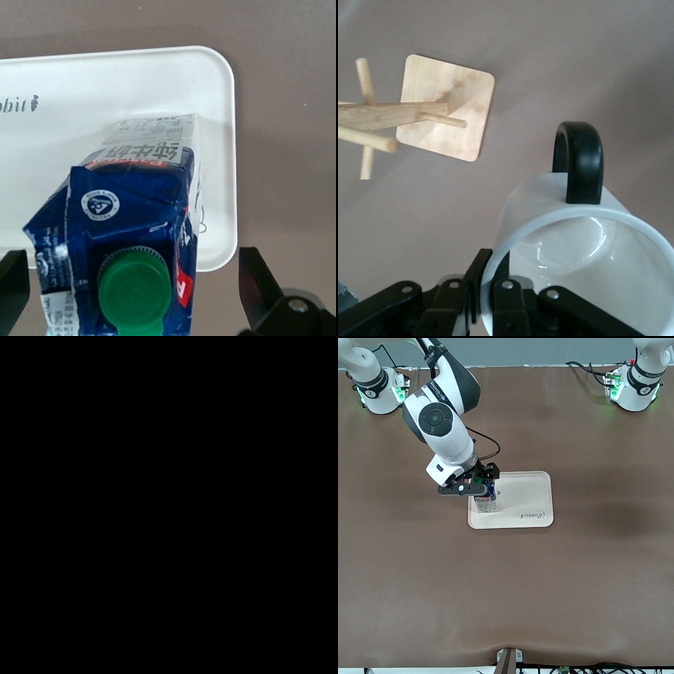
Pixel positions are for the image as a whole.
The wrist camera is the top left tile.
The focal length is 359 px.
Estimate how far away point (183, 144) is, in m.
0.238
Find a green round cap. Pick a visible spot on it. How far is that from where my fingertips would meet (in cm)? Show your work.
Where the fingertips would meet: at (133, 254), depth ≈ 16.4 cm
Green round cap: at (135, 298), depth ≈ 14.6 cm
Forward = object depth - fingertip depth = 14.6 - 16.4 = -1.8 cm
Right of the fingertips ≈ 0.2 cm
Down from the fingertips ≈ 1.2 cm
Straight-line distance = √(forward² + right² + down²) = √((-1.8)² + 0.2² + 1.2²) = 2.2 cm
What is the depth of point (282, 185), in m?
0.338
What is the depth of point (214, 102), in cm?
32.8
